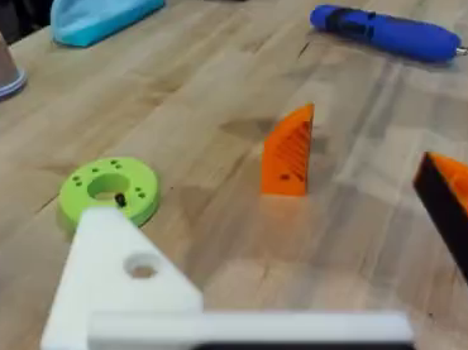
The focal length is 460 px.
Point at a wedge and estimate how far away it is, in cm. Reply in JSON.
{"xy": [287, 152], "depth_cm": 39.0}
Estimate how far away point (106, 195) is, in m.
0.427
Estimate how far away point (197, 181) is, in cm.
44.0
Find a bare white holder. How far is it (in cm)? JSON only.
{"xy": [123, 287], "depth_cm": 10.2}
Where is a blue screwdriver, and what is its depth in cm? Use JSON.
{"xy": [385, 29], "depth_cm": 60.2}
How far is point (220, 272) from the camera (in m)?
0.355
